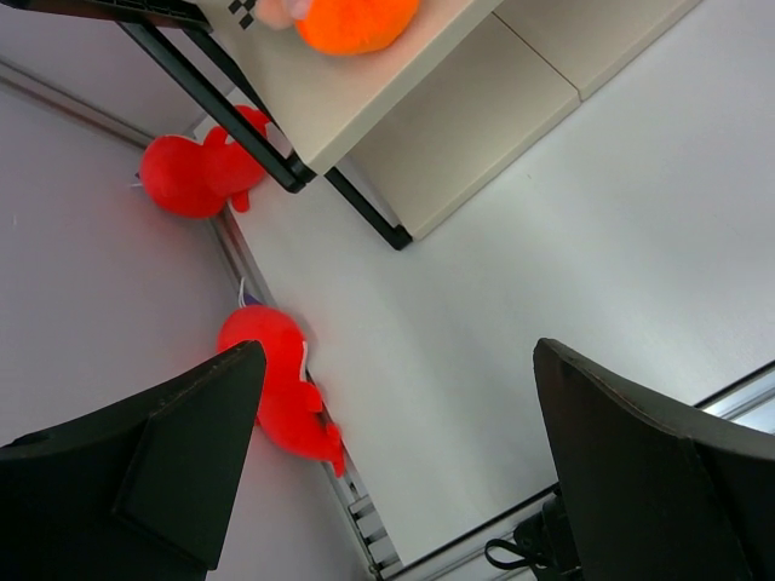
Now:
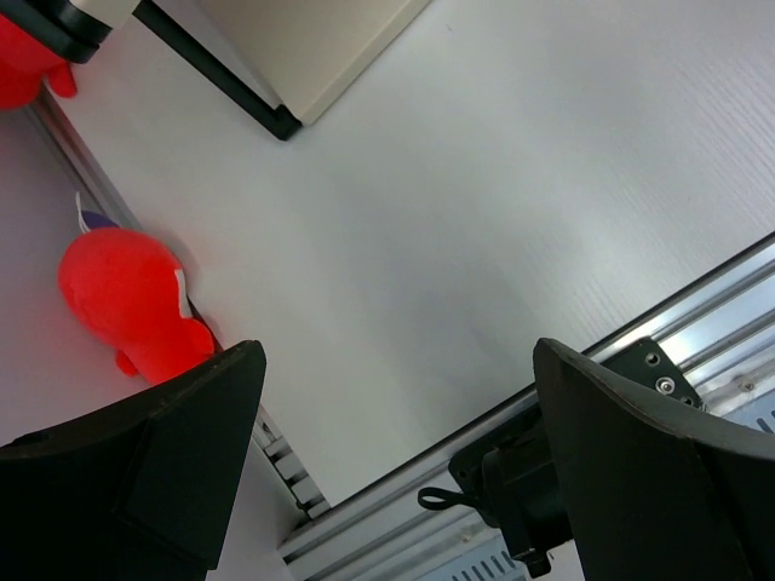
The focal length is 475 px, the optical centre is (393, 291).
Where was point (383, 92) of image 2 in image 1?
[476, 219]
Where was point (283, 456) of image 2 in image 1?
[366, 515]
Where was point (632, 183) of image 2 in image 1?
[677, 296]
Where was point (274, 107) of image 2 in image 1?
[393, 226]
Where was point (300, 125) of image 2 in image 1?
[412, 239]
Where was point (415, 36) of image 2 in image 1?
[504, 181]
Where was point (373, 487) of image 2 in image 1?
[443, 551]
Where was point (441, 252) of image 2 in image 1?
[516, 343]
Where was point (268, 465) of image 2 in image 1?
[349, 523]
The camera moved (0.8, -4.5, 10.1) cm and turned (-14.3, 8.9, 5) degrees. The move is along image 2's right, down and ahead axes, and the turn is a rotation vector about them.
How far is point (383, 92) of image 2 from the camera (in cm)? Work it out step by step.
In image 1: (476, 219)
Lens distortion: small
With the camera's turn undone = (476, 219) rotated by (14.3, -8.9, -5) degrees = (392, 88)
Disparity in x = 392 - 383 = 9 px, too small to triangulate
Estimated depth ≈ 40.0 cm
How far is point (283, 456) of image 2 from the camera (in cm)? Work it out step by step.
In image 1: (366, 515)
Lens distortion: small
With the camera's turn undone = (366, 515) rotated by (14.3, -8.9, -5) degrees = (309, 390)
Disparity in y = 390 - 456 = -66 px
Pixels from centre = 390 - 291 = 99 px
Depth = (focal length · move down - pixels from centre · move ahead) / disparity = (475 · (-4.5) - 99 · 10.1) / (-66) = (-2137.5 - 999.9) / (-66) = -3137.4 / (-66) = 47.5 cm
